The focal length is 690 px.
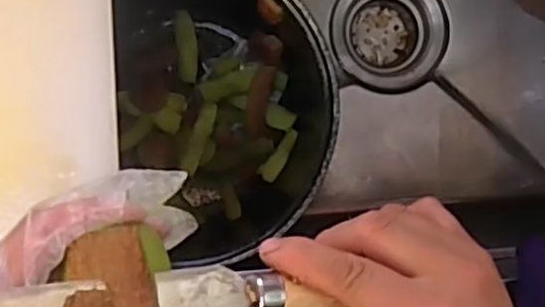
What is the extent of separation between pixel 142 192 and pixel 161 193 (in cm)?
1.0

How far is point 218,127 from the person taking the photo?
630 millimetres

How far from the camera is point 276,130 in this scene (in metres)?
0.64

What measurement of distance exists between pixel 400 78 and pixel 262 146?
0.513 feet

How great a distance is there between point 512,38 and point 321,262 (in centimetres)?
48.1

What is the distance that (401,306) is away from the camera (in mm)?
269

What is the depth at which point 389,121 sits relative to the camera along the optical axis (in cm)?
67.5

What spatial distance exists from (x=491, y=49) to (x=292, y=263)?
475 millimetres

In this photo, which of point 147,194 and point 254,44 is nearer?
point 147,194

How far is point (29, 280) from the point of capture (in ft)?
0.89

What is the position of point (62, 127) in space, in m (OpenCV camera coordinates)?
(-0.129, -0.017, 0.436)

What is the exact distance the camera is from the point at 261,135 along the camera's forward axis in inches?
24.87

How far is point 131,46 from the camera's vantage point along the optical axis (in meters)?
0.64

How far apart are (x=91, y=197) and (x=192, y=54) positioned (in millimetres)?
374

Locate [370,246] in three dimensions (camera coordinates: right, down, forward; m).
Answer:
(0.042, 0.039, 0.294)

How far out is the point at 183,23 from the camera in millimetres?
640

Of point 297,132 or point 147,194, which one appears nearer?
point 147,194

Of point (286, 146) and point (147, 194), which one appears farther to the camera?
point (286, 146)

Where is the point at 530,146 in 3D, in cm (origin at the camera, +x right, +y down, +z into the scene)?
(27.0, -0.8, 70.7)

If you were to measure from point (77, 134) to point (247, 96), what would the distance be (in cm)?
22.5

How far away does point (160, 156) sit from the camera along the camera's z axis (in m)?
0.64
